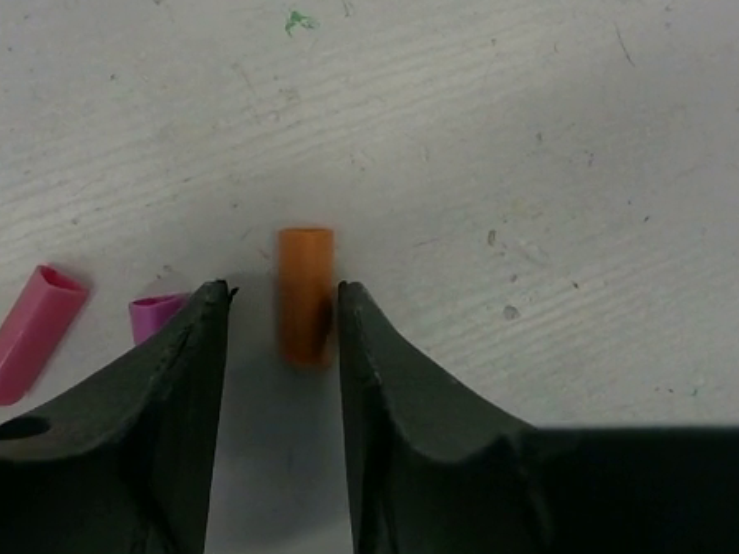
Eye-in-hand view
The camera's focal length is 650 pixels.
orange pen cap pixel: column 305, row 294
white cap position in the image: No white cap in this image.
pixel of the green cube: Not found.
